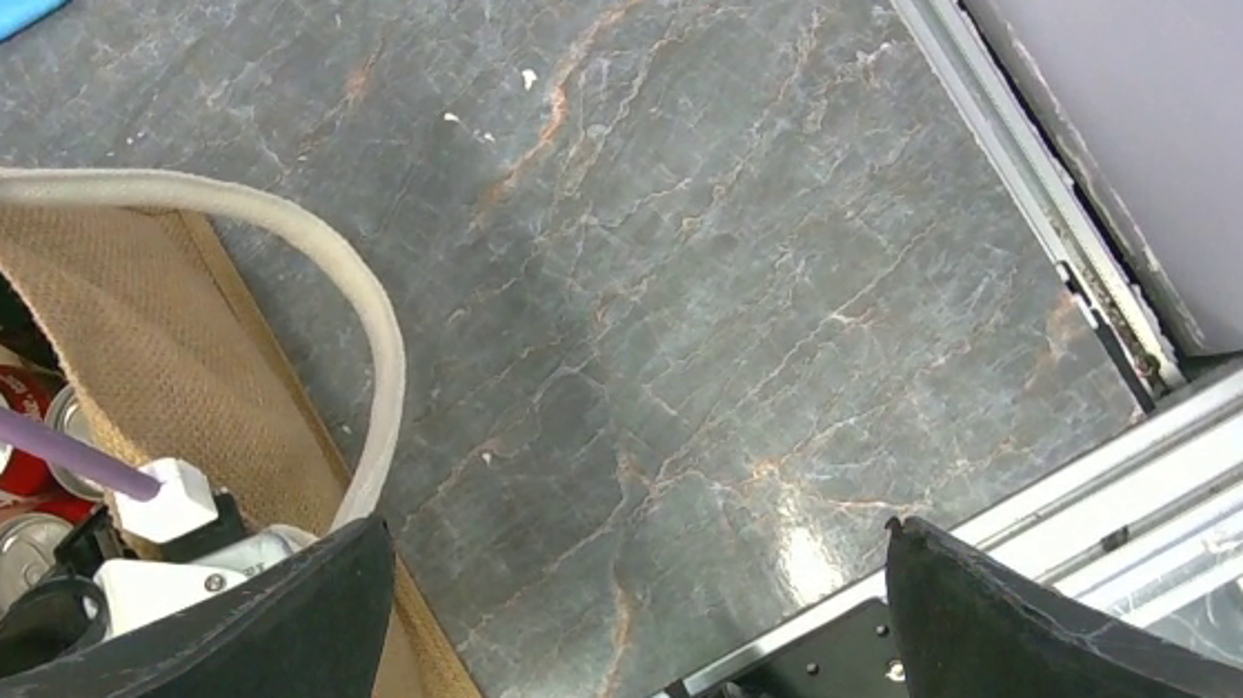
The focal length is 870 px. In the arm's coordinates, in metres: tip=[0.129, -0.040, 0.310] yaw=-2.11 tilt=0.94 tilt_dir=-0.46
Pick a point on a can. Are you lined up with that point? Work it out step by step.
Can: at (16, 554)
Going straight down, the gripper lands at: (700, 510)
Error right in the picture ~ -0.280 m
Error up in the picture ~ -0.017 m
Picture right, in the arm's axes = (cos(yaw), sin(yaw)) = (cos(-2.11), sin(-2.11)) = (-0.513, -0.858)
Picture up, in the arm's axes = (-sin(yaw), cos(yaw)) = (0.858, -0.513)
Move = error right * picture right + error up * picture up = -0.280 * (-0.513, -0.858) + (-0.017) * (0.858, -0.513) = (0.129, 0.249) m
Goal = tip + move = (0.129, -0.040) + (0.129, 0.249) = (0.258, 0.209) m
Length of the move = sqrt(0.129**2 + 0.249**2) = 0.280 m
Lined up (within 0.02 m)? 0.280 >= 0.02, so no
